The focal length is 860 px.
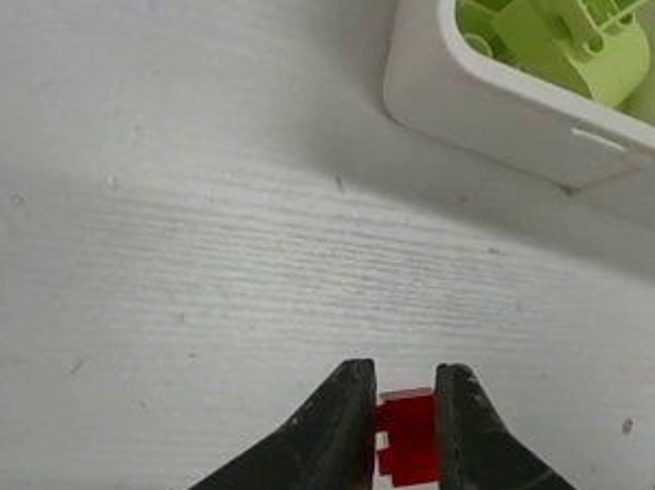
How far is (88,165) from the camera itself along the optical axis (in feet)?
0.793

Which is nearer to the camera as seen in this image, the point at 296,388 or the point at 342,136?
the point at 296,388

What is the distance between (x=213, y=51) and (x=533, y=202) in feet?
0.377

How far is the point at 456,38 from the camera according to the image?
0.215 m

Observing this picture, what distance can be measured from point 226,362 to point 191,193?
0.159 feet

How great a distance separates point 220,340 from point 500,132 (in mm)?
101

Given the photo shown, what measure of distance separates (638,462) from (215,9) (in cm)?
20.3

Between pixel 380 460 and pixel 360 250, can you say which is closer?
pixel 380 460

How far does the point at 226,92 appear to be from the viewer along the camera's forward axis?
0.259 meters

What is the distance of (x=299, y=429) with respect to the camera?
111mm

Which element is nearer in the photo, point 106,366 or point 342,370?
point 342,370

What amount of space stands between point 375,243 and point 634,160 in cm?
8.2

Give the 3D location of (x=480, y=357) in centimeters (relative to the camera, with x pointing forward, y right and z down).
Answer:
(27.1, 4.9, 3.6)

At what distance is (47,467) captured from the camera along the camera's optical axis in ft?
0.733

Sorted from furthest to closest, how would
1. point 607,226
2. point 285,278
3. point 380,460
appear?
1. point 607,226
2. point 285,278
3. point 380,460

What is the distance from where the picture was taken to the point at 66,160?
9.46 inches

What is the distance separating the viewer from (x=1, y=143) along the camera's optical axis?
23.6cm

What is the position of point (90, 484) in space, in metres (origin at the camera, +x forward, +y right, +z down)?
(0.226, -0.060, 0.061)

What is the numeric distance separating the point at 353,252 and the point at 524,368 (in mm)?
69

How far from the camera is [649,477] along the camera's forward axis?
0.285 meters

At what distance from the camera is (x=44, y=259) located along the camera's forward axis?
0.233m

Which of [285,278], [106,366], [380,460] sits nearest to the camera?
[380,460]

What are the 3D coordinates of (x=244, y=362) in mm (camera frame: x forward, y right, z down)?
(245, -23, 33)
